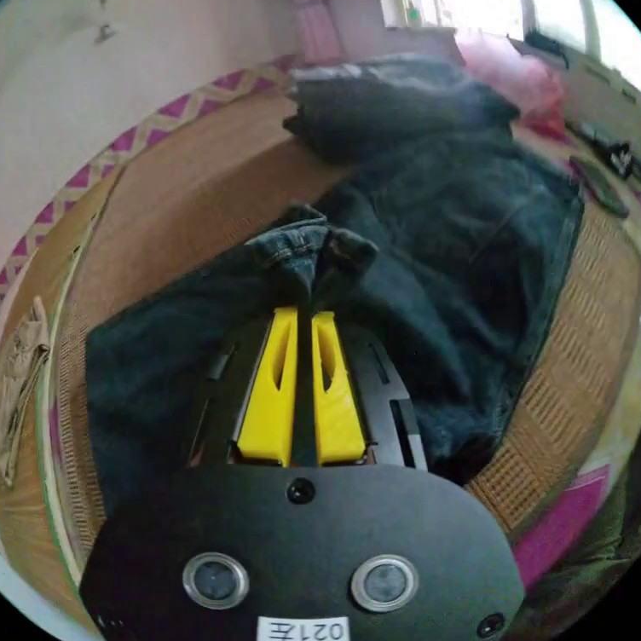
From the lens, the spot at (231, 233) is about 39.6 centimeters away.
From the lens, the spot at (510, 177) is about 29.8 centimeters away.
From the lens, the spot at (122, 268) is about 43.8 centimeters away.
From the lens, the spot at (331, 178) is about 41.9 centimeters away.
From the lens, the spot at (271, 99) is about 97.7 centimeters away.
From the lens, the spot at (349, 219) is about 33.3 centimeters away.
